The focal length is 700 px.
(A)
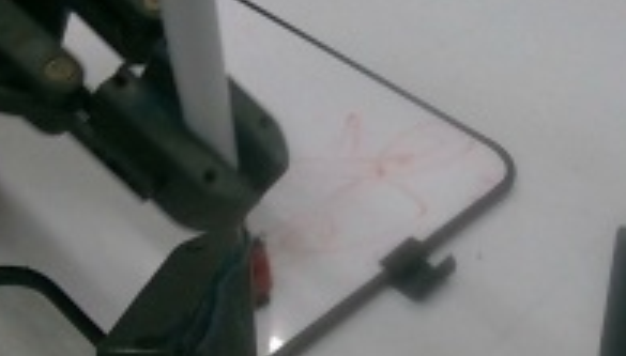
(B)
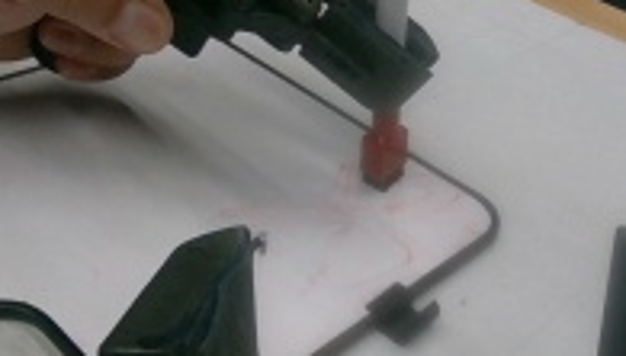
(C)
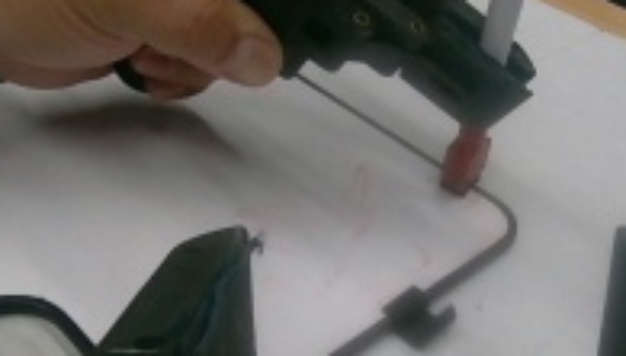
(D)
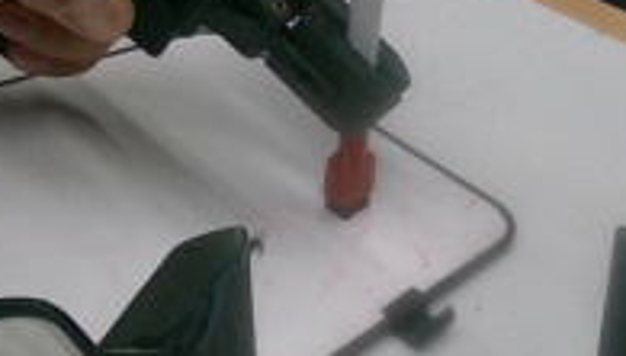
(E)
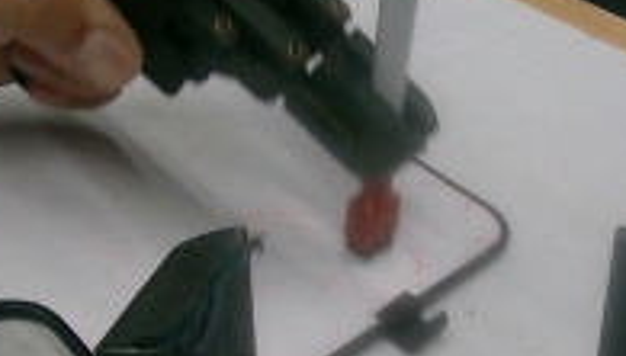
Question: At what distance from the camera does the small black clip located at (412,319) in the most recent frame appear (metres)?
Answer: 0.226 m.

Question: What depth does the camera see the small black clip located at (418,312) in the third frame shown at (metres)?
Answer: 0.223 m.

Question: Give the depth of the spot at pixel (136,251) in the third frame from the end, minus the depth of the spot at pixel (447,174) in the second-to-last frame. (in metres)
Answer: -0.054 m.

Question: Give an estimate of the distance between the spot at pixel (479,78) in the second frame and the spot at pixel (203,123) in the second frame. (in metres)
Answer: 0.150 m.

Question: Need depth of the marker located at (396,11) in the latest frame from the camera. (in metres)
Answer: 0.184 m.

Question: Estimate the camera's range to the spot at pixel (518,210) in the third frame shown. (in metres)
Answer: 0.281 m.

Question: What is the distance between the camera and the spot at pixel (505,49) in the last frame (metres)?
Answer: 0.410 m.

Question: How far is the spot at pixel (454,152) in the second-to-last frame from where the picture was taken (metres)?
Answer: 0.314 m.

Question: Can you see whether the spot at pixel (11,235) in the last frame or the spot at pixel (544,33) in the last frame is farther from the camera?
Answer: The spot at pixel (544,33) in the last frame.

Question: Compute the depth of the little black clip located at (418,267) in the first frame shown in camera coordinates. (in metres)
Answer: 0.219 m.

